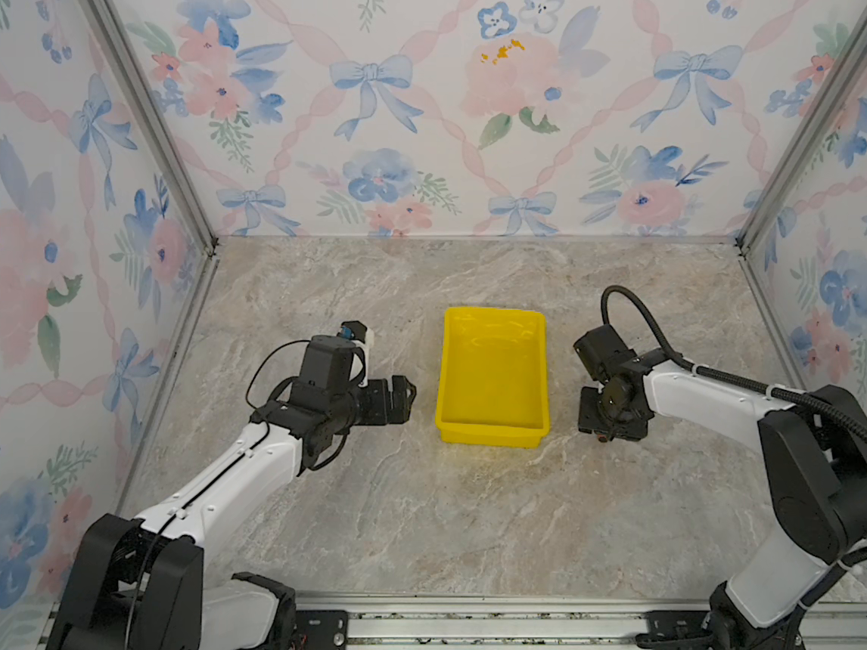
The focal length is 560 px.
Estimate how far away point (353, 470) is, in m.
0.905
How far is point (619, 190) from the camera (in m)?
1.169
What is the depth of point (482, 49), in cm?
93.9
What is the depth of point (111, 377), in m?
0.918
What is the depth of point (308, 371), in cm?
67.7
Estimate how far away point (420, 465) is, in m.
0.914
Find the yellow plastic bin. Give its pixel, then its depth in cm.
(492, 394), 99.4 cm
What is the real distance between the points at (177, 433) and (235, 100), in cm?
58.9
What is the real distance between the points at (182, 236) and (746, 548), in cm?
116.3
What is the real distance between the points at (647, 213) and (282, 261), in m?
0.784
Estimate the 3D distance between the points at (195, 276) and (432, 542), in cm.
76.8
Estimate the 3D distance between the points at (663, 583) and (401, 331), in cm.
59.1
